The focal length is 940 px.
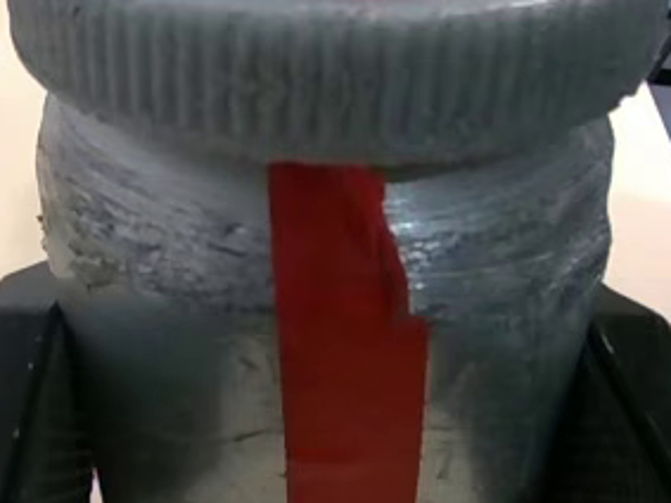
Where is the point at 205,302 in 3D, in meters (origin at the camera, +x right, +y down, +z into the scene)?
(-0.009, 0.003, 0.063)

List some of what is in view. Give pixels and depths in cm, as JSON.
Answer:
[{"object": "jar", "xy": [288, 433], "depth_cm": 6.6}]

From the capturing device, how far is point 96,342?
71 mm

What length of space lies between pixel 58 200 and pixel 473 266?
0.030 m

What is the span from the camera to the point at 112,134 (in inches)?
2.42

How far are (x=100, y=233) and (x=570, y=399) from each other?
0.130ft

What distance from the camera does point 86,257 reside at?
2.65 inches

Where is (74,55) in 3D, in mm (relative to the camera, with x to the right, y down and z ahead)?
(-17, -13, 58)

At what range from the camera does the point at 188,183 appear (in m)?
0.060

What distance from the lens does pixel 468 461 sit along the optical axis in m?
0.071

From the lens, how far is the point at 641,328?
0.078m

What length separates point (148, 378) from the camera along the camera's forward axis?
68mm

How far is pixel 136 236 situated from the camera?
6.3cm

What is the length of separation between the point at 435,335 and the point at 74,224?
1.05 inches

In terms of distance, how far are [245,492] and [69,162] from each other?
0.090ft
